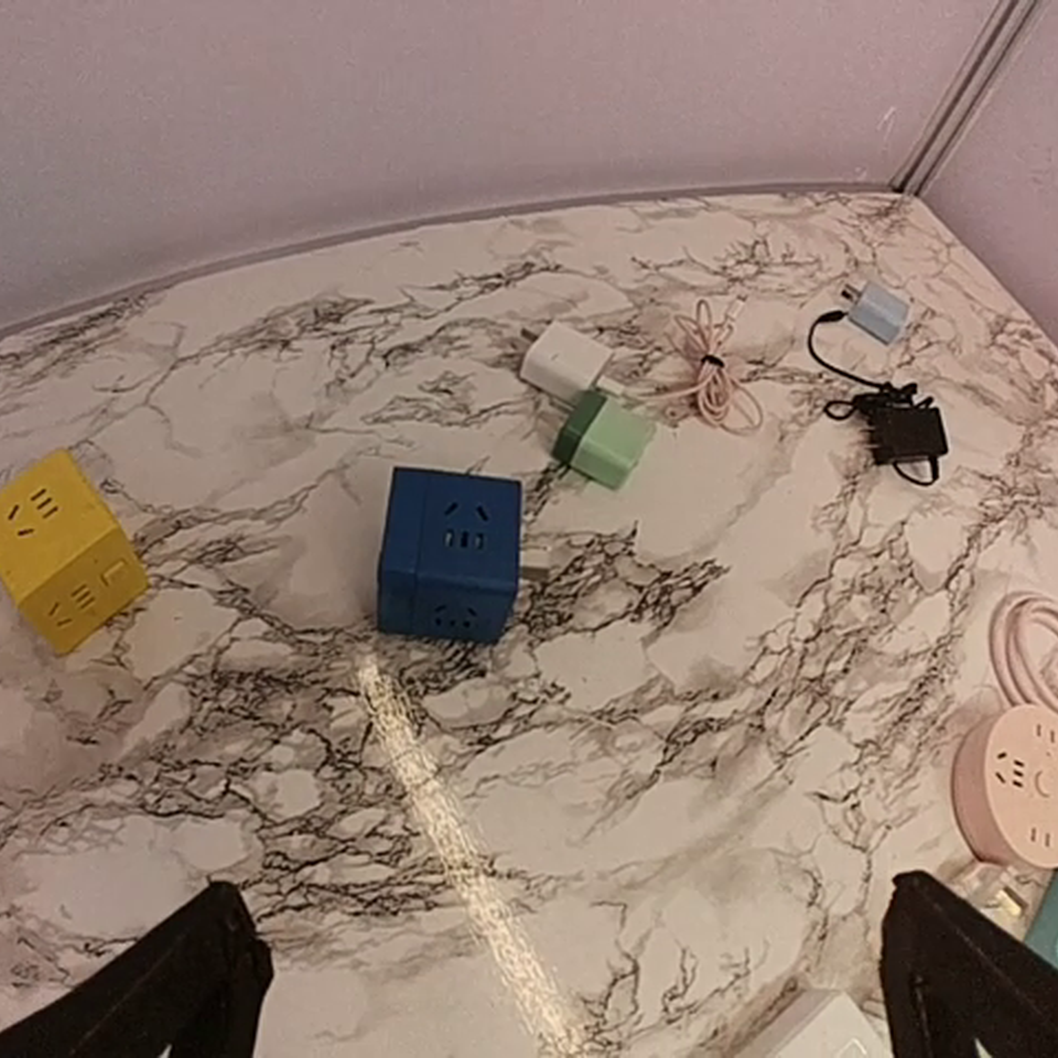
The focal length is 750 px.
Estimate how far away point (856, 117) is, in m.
0.650
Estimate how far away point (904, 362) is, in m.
0.560
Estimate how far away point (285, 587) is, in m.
0.347
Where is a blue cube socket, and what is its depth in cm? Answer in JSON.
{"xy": [448, 567], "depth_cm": 30.6}
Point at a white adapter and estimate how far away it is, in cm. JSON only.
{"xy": [565, 362], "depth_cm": 42.7}
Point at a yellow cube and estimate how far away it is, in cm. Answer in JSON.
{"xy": [47, 530], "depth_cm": 26.8}
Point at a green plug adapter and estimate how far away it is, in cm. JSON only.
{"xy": [605, 439], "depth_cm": 40.5}
